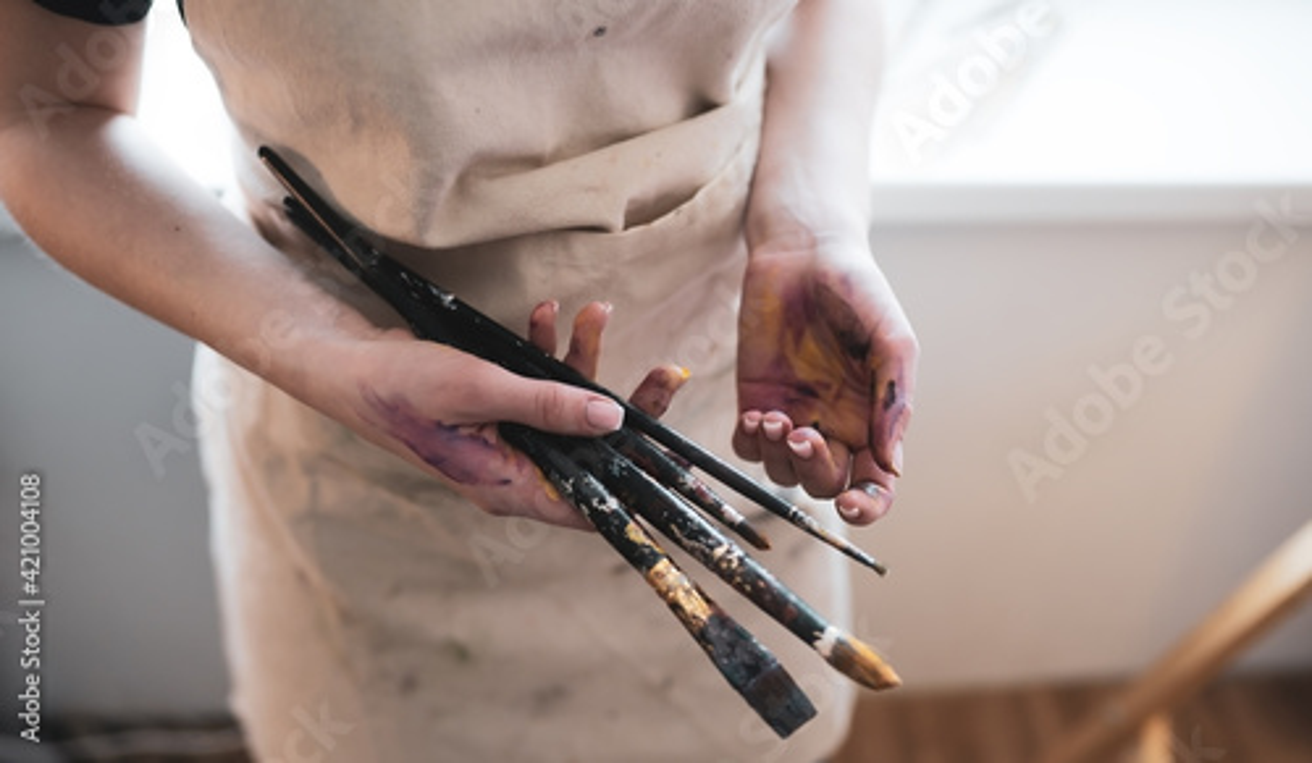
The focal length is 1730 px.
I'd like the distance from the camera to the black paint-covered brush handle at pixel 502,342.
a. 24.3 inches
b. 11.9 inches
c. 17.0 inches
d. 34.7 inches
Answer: a.
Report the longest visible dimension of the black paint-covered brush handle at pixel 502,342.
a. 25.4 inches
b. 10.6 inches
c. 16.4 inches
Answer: b.
